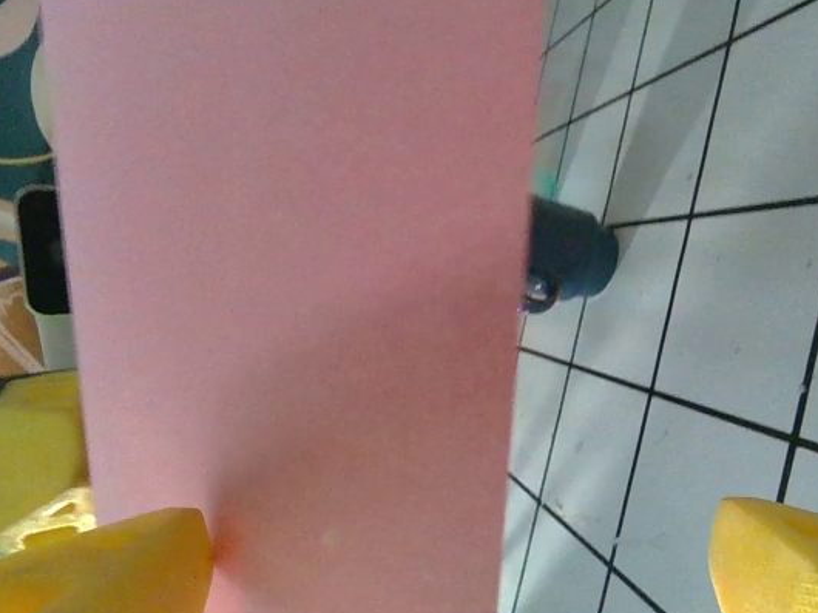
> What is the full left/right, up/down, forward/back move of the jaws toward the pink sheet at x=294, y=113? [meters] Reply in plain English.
It's 0.025 m left, 0.058 m up and 0.028 m forward.
